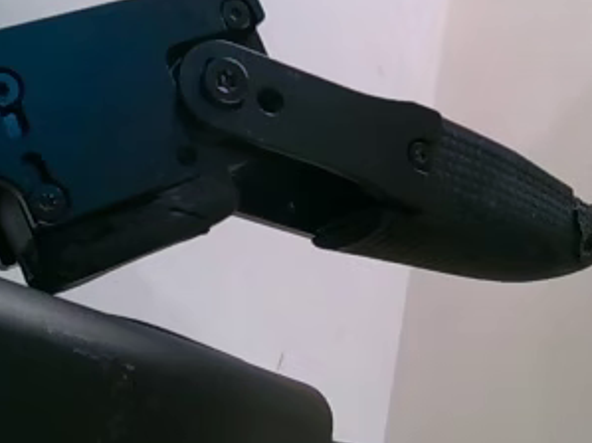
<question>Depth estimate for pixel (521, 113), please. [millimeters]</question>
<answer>The camera is 797 mm from pixel (521, 113).</answer>
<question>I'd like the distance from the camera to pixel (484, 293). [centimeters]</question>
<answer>74.4 cm or so.</answer>
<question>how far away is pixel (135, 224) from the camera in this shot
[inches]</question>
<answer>Its depth is about 3.4 in.</answer>
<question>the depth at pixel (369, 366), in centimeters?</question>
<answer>About 47.8 cm.</answer>
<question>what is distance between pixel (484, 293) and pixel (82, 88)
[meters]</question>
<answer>Just about 0.695 m.</answer>
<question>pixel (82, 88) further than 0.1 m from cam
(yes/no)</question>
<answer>No</answer>
